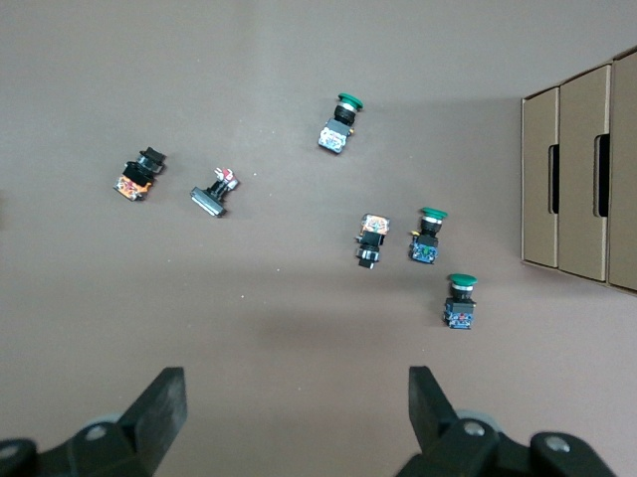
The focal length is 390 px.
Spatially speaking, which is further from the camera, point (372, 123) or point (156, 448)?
point (372, 123)

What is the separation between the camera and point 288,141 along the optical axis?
0.555 metres

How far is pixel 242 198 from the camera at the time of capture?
561mm

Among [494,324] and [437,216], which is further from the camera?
[494,324]

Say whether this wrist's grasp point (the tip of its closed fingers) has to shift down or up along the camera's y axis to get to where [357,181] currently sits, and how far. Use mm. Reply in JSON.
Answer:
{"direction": "up", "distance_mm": 146}

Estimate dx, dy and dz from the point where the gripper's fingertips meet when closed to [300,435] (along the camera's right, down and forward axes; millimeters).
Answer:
(-22, 248, 437)

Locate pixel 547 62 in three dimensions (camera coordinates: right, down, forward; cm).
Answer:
(32.9, -25.9, 55.3)

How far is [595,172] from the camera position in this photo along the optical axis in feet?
1.380

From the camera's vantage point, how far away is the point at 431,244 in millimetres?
546

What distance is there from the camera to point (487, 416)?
605mm

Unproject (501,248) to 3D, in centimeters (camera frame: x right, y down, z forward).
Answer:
(27.1, 1.3, 57.9)

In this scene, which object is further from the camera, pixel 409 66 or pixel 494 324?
pixel 494 324

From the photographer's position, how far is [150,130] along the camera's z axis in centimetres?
54.8

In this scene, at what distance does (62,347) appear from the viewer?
1.893 ft

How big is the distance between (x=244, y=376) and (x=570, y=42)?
27.17 inches

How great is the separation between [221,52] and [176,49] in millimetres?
63

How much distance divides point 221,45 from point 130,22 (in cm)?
12.9

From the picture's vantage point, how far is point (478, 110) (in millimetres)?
558

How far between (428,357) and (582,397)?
260 millimetres

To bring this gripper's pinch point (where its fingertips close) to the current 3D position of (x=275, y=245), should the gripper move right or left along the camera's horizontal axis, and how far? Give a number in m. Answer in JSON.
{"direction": "left", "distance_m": 0.057}

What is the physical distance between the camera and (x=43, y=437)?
23.24 inches

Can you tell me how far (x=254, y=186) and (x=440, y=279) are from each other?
311 millimetres

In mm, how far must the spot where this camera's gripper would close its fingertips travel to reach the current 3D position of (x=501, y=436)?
83

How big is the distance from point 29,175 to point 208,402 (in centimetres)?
42.7

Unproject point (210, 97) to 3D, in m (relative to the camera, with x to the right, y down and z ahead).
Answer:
(-0.158, -0.203, 0.546)
